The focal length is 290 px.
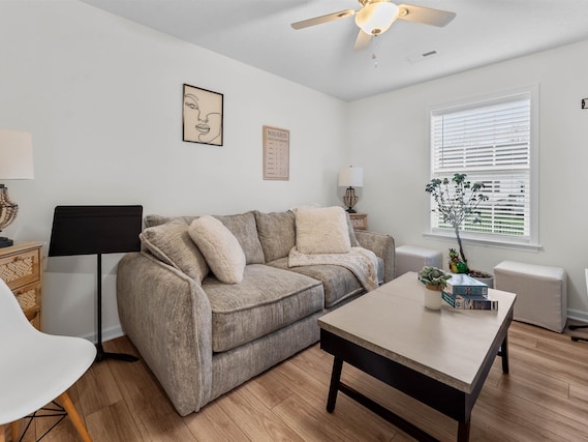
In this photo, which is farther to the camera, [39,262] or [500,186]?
[500,186]

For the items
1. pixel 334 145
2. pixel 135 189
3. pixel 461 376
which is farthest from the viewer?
pixel 334 145

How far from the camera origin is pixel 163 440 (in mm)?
1271

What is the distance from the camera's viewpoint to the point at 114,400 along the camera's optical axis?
1.50 metres

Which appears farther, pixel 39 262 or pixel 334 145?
pixel 334 145

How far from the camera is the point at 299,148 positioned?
350cm

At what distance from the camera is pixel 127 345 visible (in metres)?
2.08

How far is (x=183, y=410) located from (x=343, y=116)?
12.6 feet

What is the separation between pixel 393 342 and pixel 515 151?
8.89 feet

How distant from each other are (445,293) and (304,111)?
2.66 metres

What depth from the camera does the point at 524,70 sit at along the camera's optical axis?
280 centimetres

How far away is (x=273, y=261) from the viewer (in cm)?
263

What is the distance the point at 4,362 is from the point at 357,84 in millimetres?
3703

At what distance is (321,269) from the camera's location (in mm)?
2272

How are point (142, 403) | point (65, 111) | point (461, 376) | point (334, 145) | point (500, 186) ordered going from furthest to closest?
point (334, 145), point (500, 186), point (65, 111), point (142, 403), point (461, 376)

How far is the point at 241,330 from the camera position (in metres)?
1.56

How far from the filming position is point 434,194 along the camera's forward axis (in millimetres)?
3248

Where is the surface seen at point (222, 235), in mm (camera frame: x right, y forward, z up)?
(-490, 1959, -98)

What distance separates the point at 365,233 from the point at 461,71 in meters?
1.98

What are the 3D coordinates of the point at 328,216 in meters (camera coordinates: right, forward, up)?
(0.33, 2.87, 0.04)

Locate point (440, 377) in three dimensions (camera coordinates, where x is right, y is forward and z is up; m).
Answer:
(0.51, 1.04, -0.55)

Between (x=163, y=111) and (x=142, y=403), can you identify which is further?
(x=163, y=111)

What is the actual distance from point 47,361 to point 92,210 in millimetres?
954
